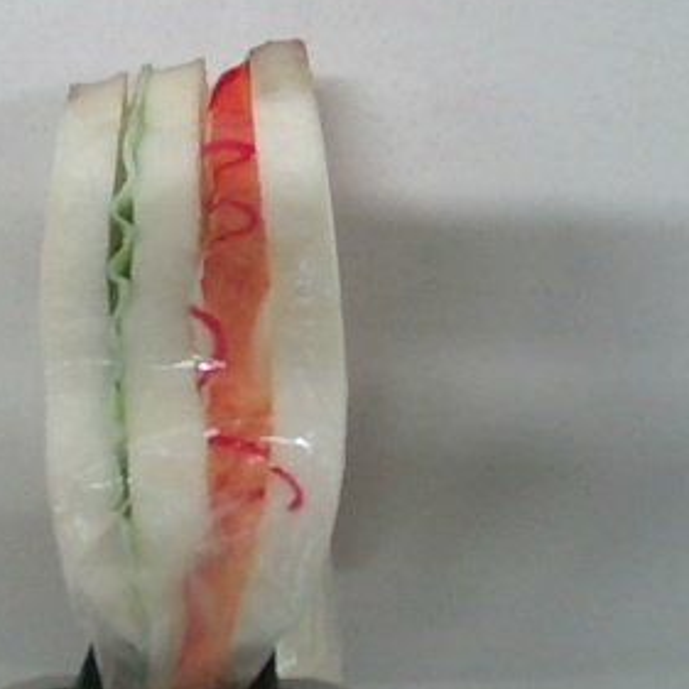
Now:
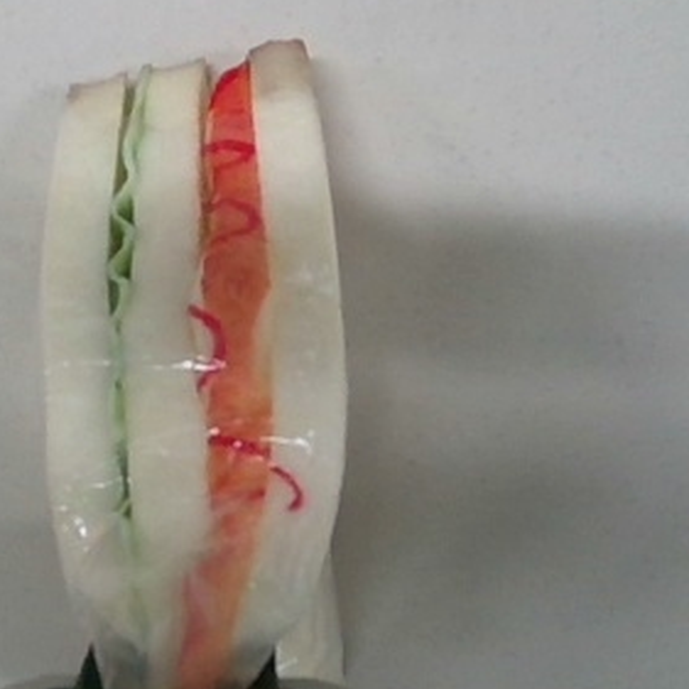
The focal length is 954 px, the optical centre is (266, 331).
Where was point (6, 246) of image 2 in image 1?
out of view
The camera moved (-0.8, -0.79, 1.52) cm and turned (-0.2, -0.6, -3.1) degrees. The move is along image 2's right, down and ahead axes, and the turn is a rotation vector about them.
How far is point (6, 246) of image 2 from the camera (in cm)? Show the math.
Match in image 1: out of view, so can't triangulate
Depth ≈ 20.3 cm
